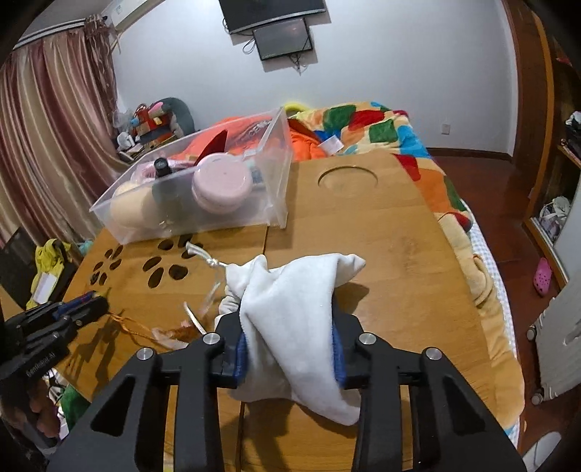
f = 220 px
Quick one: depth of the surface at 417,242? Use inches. Depth: 6.3 inches.
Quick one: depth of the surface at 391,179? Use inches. Depth: 8.9 inches.
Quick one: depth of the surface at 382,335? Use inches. Depth: 4.7 inches.
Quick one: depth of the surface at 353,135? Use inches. Depth: 27.4 inches.
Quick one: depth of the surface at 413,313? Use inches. Depth: 4.8 inches.
